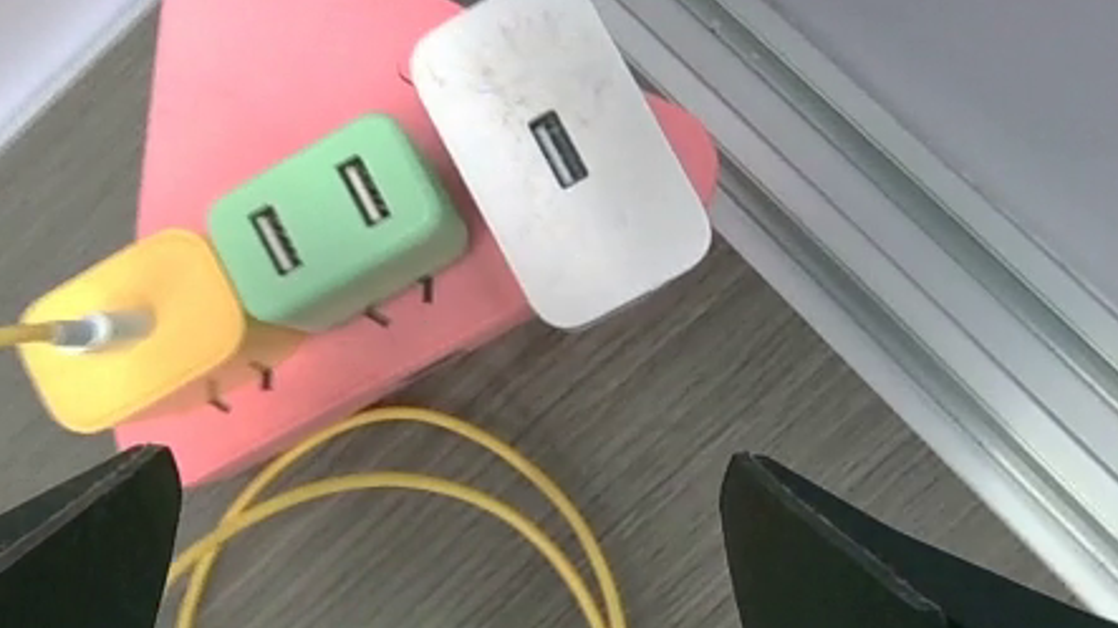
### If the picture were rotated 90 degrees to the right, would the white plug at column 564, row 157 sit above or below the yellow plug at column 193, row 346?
below

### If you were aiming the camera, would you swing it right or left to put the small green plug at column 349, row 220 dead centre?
left

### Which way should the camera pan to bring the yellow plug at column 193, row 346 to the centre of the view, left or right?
left

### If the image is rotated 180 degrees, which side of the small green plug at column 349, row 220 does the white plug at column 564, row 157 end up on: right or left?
left

